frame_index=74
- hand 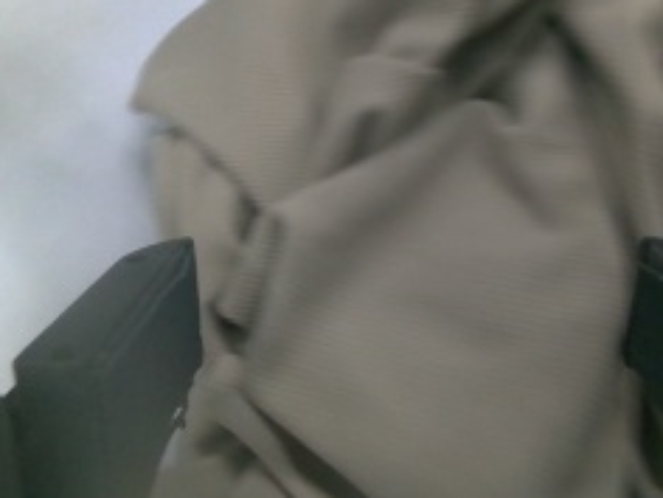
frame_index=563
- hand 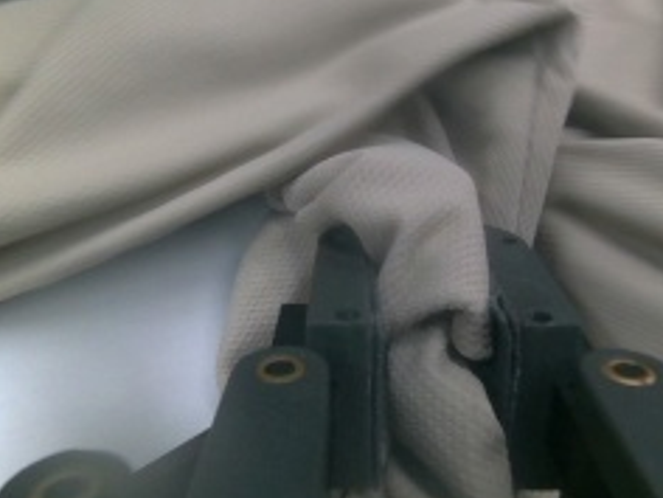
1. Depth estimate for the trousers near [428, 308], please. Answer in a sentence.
From the viewpoint of this photo, the trousers near [428, 308] are 8.6 centimeters away.
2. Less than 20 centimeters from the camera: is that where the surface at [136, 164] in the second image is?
yes
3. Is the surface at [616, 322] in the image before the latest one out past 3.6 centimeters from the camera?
yes
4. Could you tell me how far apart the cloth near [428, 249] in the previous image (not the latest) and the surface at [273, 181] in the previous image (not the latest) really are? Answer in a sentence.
The 3D distance between the cloth near [428, 249] in the previous image (not the latest) and the surface at [273, 181] in the previous image (not the latest) comes to 2.8 centimeters.
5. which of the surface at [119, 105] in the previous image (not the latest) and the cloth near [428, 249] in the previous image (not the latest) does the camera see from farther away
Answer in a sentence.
Between the surface at [119, 105] in the previous image (not the latest) and the cloth near [428, 249] in the previous image (not the latest), the one lying at greater depth is the surface at [119, 105] in the previous image (not the latest).
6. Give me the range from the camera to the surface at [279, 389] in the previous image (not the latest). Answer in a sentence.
The range from the camera to the surface at [279, 389] in the previous image (not the latest) is 8.7 centimeters.
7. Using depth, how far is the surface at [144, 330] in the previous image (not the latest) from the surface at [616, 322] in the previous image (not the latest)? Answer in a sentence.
The vector from the surface at [144, 330] in the previous image (not the latest) to the surface at [616, 322] in the previous image (not the latest) has a length of 6.4 centimeters.
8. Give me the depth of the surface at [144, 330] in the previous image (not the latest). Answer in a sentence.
Relative to the camera, the surface at [144, 330] in the previous image (not the latest) sits at a depth of 7.3 centimeters.
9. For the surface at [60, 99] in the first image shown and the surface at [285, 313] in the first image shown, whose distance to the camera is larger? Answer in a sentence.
Of the pair the surface at [60, 99] in the first image shown and the surface at [285, 313] in the first image shown, the one farther out is the surface at [60, 99] in the first image shown.
